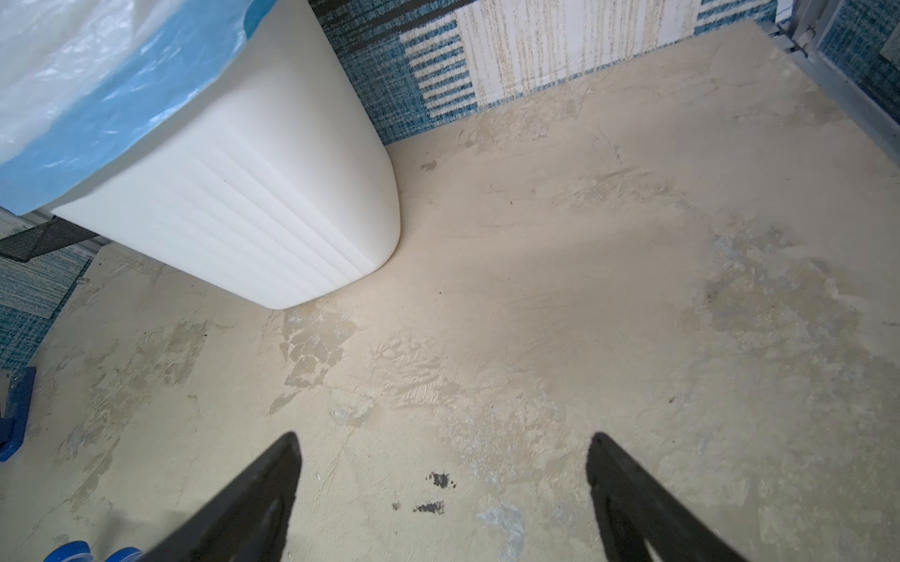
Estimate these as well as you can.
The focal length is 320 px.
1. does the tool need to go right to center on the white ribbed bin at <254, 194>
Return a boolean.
False
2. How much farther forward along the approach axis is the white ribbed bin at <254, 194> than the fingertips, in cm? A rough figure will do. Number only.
17
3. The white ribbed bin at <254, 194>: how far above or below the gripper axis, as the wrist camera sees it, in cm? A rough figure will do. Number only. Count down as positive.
-4
